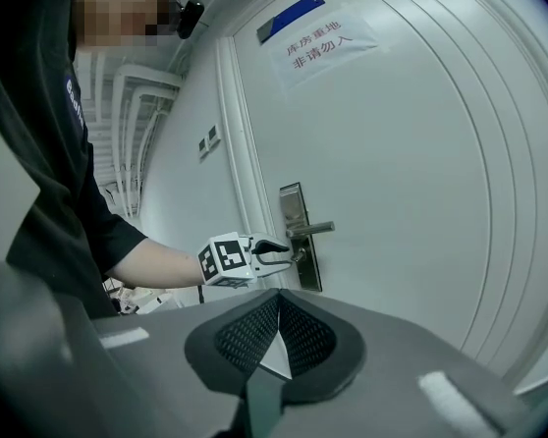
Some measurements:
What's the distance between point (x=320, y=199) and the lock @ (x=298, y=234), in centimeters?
10.8

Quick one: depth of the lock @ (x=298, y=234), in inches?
15.1

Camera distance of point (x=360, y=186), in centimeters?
30.3

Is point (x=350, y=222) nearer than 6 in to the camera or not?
no

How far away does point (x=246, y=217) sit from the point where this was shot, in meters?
0.530

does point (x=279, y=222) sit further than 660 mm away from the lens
no

